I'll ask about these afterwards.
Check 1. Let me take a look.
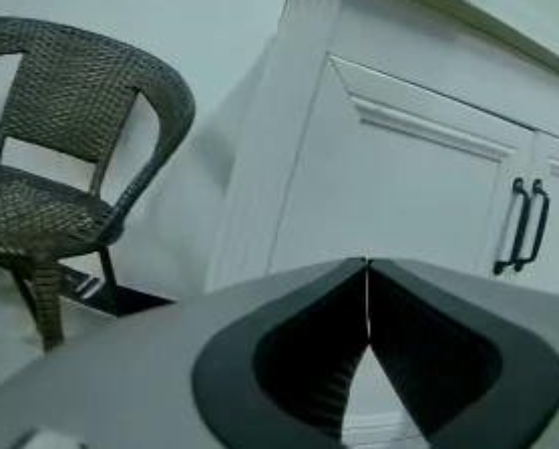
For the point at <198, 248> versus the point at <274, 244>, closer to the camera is the point at <274, 244>.
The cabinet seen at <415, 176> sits 29.6 cm from the camera.
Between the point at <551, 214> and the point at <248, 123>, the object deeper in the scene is the point at <551, 214>.
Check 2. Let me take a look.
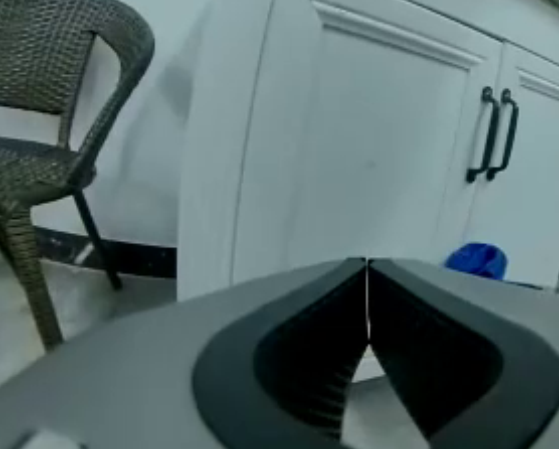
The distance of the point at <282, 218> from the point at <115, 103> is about 27.1 cm.
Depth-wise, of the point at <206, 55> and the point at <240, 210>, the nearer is the point at <206, 55>.
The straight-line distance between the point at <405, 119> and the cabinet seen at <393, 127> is 1.7 cm.
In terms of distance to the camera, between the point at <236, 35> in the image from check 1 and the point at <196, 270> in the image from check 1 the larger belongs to the point at <196, 270> in the image from check 1.
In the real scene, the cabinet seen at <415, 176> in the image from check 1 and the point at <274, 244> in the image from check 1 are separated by 15.8 cm, point to point.
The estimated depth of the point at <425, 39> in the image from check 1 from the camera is 24.8 cm.
